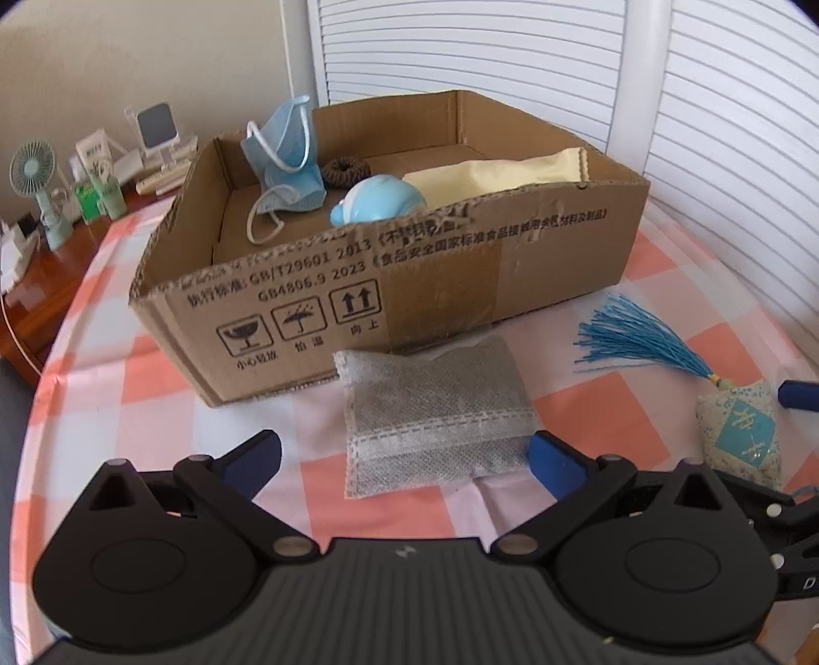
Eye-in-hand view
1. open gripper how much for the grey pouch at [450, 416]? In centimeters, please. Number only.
7.5
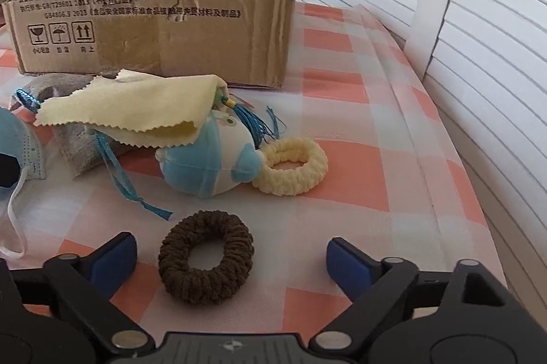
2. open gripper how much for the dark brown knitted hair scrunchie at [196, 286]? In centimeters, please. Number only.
4.0
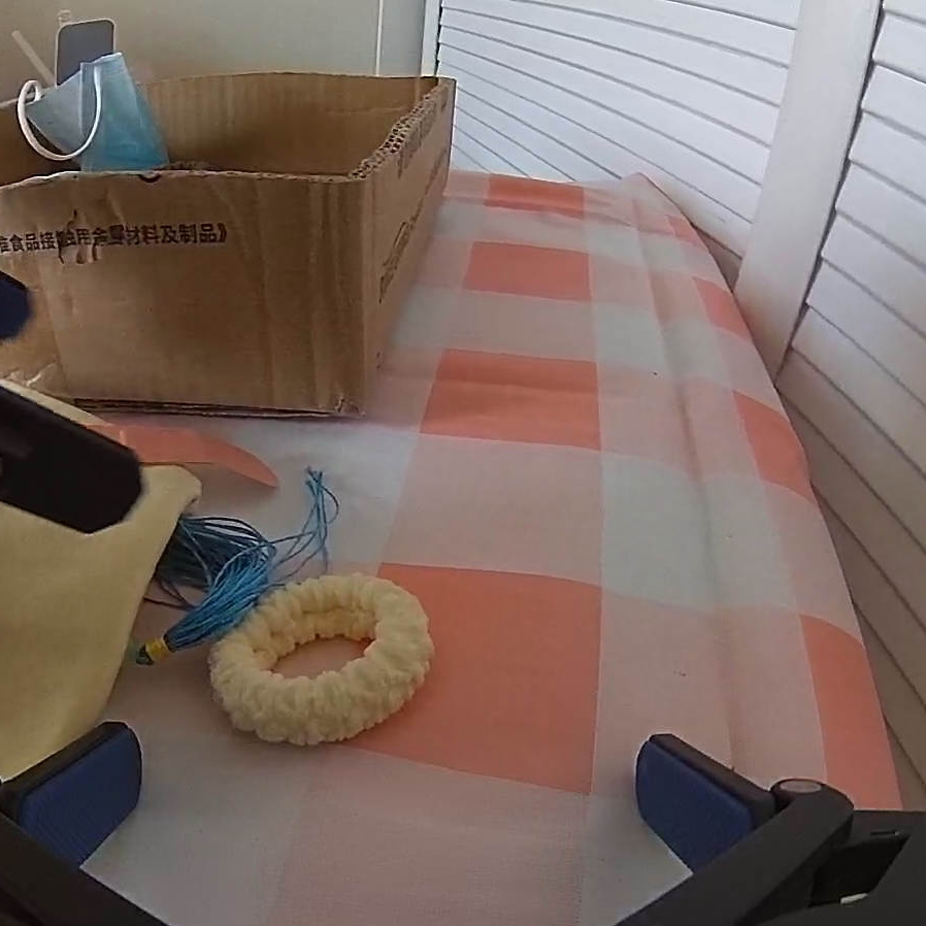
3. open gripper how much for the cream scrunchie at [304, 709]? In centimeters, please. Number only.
4.5
